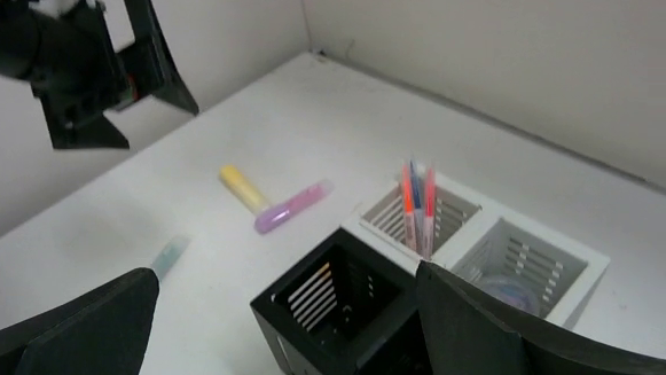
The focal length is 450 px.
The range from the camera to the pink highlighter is 0.589 m.
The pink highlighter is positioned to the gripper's left.
